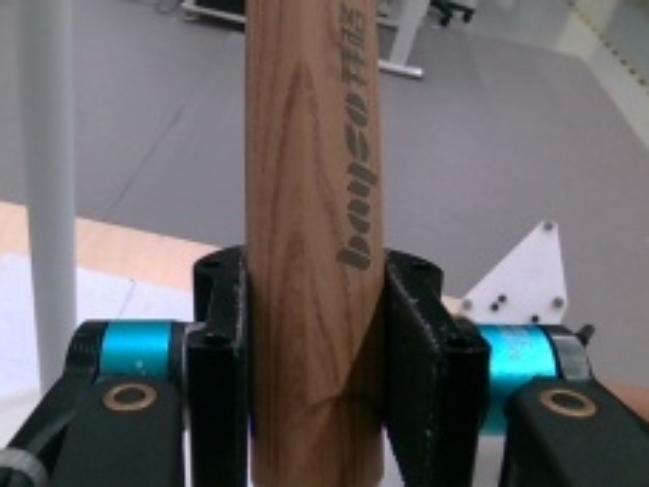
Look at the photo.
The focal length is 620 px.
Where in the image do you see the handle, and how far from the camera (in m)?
column 311, row 200, 0.09 m
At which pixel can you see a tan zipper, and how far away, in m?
Not visible.
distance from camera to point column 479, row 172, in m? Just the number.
2.39
